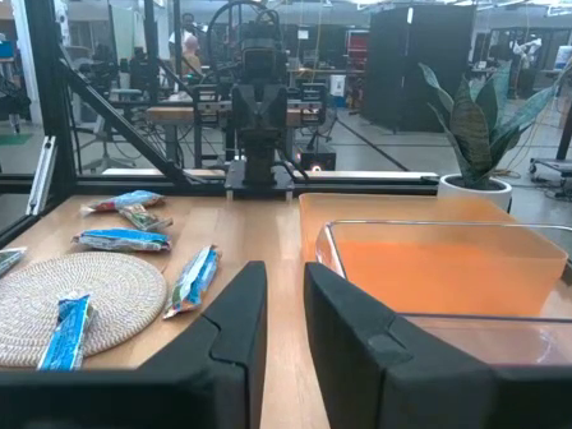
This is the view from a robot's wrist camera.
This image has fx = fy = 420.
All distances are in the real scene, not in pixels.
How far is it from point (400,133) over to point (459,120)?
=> about 408.9 cm
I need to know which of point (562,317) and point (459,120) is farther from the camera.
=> point (459,120)
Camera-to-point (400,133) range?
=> about 448.9 cm
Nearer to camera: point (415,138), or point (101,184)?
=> point (101,184)
